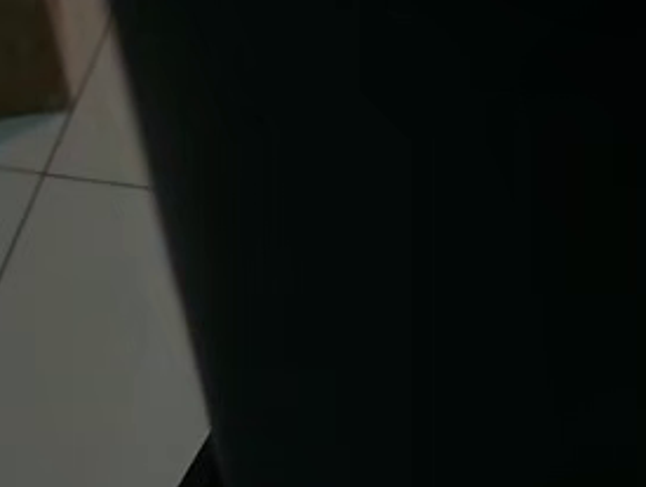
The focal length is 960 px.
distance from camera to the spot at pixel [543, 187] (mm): 40
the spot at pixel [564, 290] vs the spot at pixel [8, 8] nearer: spot at pixel [564, 290]
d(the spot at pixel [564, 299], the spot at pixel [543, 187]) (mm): 5
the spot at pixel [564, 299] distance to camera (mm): 41
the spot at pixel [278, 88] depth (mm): 40
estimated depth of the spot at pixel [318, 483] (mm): 50
